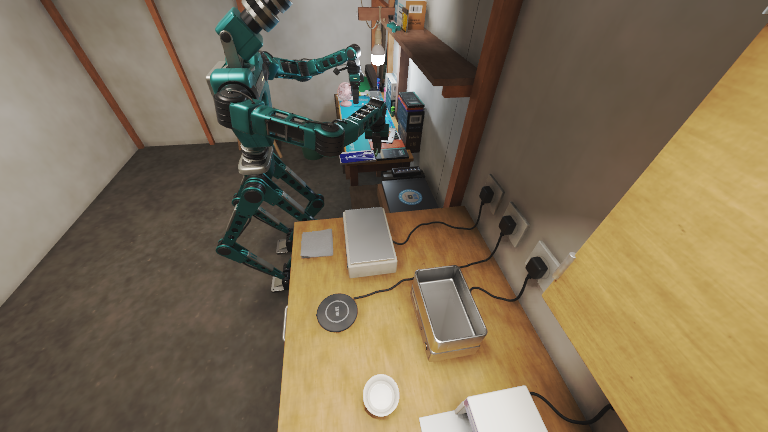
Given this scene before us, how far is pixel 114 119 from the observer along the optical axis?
2359mm

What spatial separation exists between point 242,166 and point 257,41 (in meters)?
0.466

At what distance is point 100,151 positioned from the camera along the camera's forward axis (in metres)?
2.189

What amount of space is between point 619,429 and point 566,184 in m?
0.427

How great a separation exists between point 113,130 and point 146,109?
0.307 m

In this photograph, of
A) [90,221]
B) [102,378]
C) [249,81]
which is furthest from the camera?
[90,221]

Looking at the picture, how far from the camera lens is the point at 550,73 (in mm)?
537

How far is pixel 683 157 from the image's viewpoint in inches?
7.27

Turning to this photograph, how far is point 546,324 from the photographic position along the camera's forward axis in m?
0.617

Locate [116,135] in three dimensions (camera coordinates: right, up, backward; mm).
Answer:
(-2290, 689, -2364)

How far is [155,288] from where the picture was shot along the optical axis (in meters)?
1.578

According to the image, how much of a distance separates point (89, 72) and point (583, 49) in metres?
3.224

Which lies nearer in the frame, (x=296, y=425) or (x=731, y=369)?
(x=731, y=369)

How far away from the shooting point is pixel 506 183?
71.4 cm

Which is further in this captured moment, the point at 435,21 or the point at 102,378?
the point at 102,378

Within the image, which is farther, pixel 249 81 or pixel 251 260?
pixel 251 260

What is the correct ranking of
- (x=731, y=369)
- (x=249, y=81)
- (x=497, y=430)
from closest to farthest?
(x=731, y=369) < (x=497, y=430) < (x=249, y=81)

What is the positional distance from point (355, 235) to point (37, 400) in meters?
1.640

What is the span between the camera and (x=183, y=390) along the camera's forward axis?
122.6 cm

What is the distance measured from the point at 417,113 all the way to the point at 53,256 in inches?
92.95

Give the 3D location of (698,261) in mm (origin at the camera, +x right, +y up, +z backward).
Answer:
(207, -30, -182)

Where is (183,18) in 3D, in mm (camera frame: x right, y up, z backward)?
(-1488, 1466, -2050)

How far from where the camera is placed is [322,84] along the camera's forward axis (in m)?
2.531
